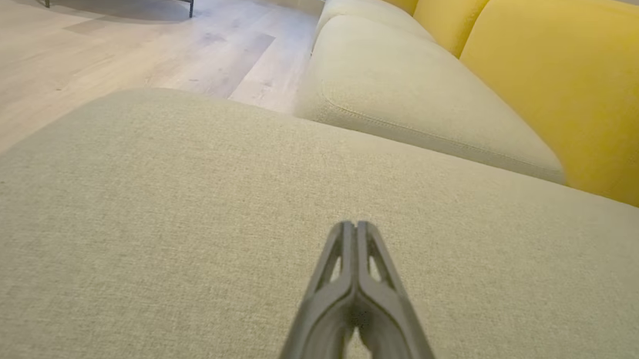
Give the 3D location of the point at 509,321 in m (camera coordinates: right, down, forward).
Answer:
(0.136, 0.102, 0.254)

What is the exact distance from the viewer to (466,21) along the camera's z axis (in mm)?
1667

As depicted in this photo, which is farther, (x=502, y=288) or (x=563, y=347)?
(x=502, y=288)

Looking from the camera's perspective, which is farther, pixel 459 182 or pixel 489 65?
pixel 489 65

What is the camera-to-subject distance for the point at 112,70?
137.7cm

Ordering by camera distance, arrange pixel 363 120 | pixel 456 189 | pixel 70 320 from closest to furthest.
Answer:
pixel 70 320
pixel 456 189
pixel 363 120

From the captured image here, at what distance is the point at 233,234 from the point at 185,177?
0.08 m

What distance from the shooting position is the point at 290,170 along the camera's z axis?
35.6cm

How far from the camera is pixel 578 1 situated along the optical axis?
97.3cm

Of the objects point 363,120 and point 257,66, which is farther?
point 257,66

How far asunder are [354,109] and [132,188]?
462 millimetres

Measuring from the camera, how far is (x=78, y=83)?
48.35 inches

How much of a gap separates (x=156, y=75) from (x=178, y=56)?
10.53 inches

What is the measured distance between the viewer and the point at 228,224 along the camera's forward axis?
0.28m

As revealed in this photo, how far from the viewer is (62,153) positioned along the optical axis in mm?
322

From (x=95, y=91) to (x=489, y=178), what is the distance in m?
1.20

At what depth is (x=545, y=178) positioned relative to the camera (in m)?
0.73

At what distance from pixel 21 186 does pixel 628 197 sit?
91.7 centimetres

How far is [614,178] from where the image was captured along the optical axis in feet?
2.25

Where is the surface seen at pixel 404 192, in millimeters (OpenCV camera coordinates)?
(85, 13, 369)

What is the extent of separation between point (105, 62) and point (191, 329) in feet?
4.85

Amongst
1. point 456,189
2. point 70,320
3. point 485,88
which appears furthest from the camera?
point 485,88

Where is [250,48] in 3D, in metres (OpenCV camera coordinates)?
(-0.362, -0.696, 2.076)
